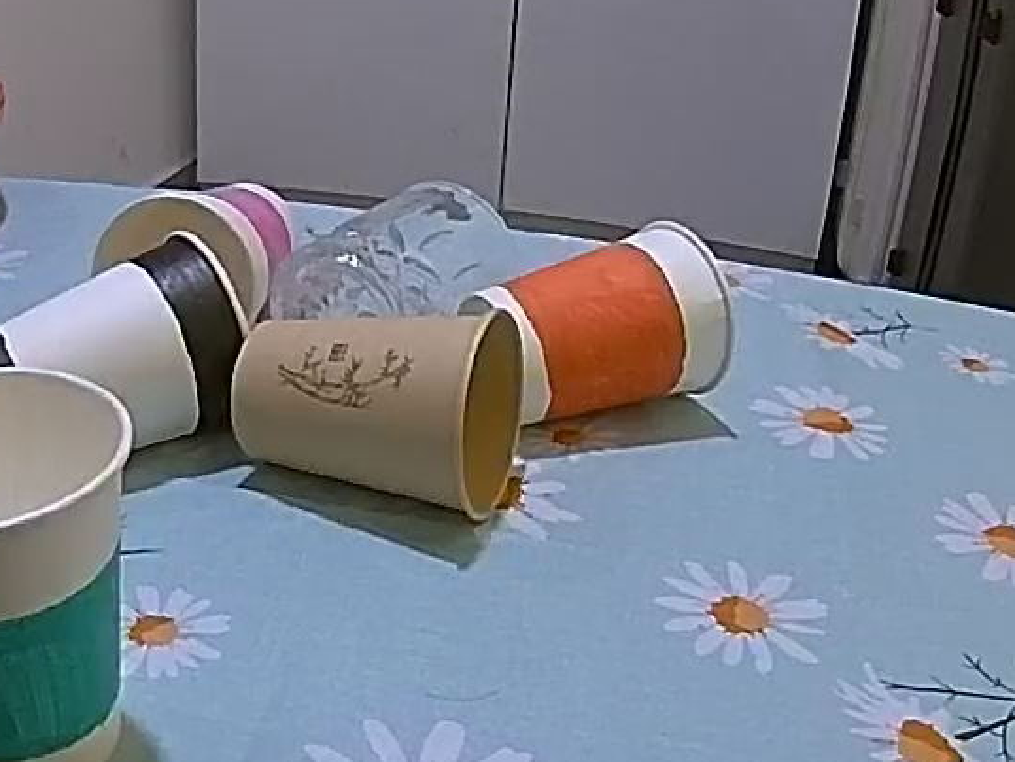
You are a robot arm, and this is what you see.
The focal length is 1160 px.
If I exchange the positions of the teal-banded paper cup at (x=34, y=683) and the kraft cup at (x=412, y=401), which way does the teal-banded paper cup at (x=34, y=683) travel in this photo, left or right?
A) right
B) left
A
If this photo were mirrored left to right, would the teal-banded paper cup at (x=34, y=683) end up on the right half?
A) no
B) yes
B
